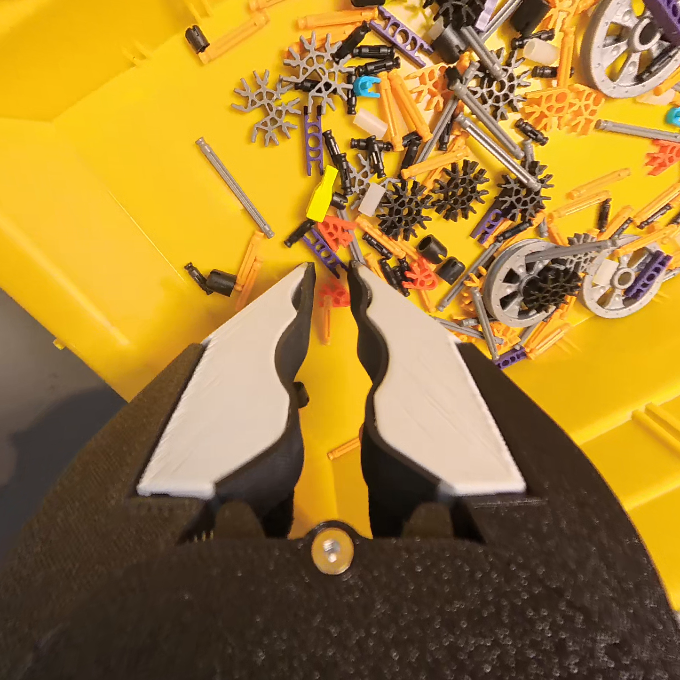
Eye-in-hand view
[request] Tell me: the point at x=541, y=68 or the point at x=270, y=347, which is nearer the camera?
[reply] The point at x=270, y=347 is in front.
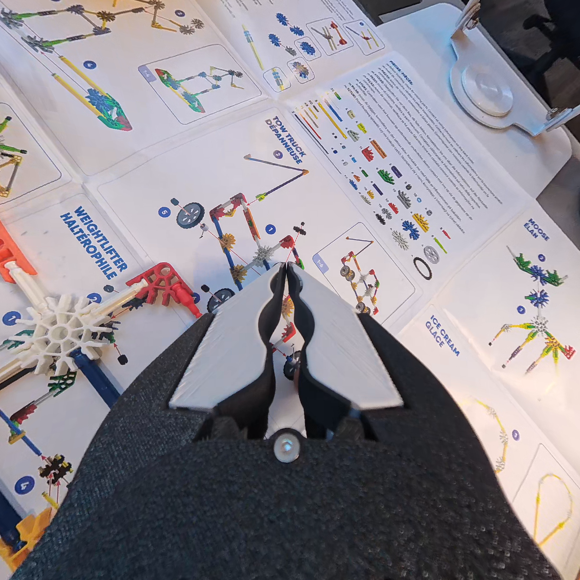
[request] Tell me: the point at x=420, y=336 or the point at x=321, y=97, which is nearer the camera?
[reply] The point at x=420, y=336 is in front.
